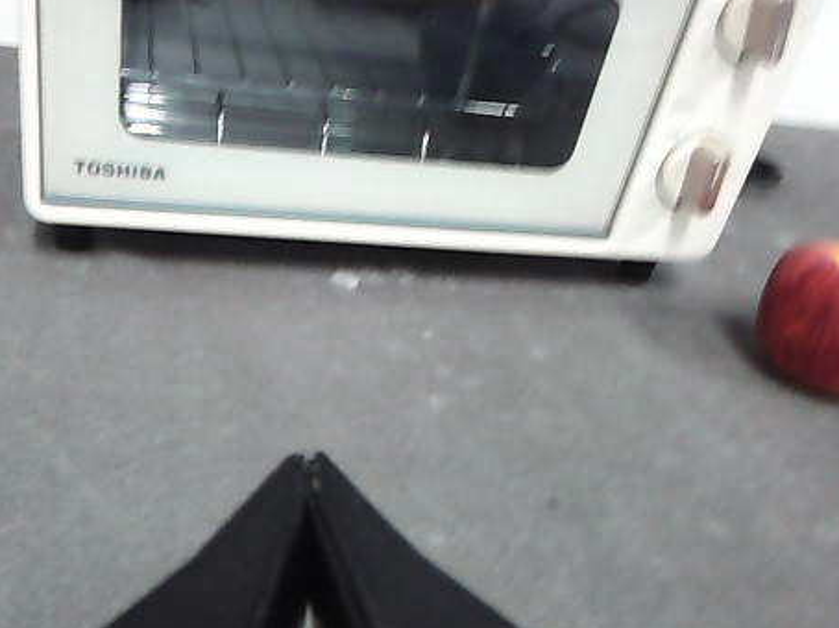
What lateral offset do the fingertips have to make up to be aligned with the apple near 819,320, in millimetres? 242 millimetres right
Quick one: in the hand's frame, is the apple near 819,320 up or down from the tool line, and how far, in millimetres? 73 millimetres down
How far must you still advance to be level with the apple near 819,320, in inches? 11 inches
